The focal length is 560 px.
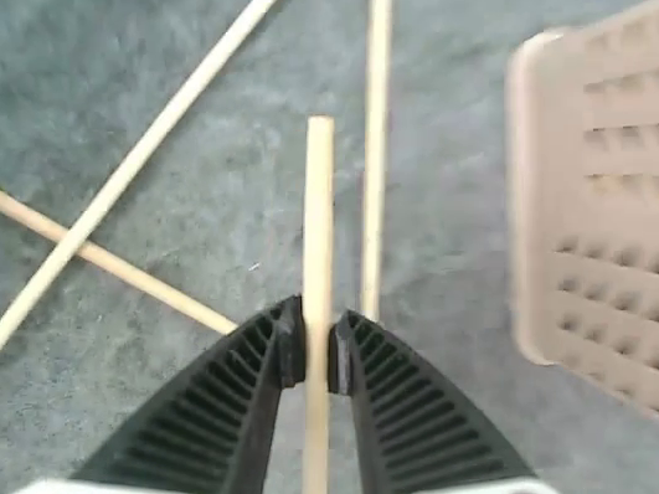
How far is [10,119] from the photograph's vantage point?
0.629 feet

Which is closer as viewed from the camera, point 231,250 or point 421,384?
point 421,384

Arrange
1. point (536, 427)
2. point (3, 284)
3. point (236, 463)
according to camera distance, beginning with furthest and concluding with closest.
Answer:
point (536, 427) → point (3, 284) → point (236, 463)

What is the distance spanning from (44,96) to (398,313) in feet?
0.512

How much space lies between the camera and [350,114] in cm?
22.0

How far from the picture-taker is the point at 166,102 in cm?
20.3

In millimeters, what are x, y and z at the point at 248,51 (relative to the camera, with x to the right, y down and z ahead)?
(-30, -73, 208)

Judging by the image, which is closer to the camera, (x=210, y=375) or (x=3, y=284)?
(x=210, y=375)

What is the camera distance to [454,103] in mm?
230

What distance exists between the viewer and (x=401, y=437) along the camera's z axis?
0.092 meters

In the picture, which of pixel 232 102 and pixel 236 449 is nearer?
pixel 236 449

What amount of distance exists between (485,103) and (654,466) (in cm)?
20.3

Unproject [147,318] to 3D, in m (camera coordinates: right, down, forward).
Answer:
(-0.068, 0.026, 0.213)

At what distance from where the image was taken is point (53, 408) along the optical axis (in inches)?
8.25

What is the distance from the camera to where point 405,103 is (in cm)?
22.5

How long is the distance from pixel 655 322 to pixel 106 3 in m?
0.203

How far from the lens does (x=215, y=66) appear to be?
20.4cm

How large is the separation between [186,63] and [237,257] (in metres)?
0.074

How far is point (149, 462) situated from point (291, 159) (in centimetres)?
14.7

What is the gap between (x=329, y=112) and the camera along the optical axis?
21.8 centimetres

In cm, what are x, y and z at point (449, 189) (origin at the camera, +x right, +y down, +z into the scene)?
(5.1, -2.4, 23.5)

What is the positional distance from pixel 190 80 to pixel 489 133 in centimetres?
12.3

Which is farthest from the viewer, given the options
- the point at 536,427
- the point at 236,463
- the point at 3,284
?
the point at 536,427
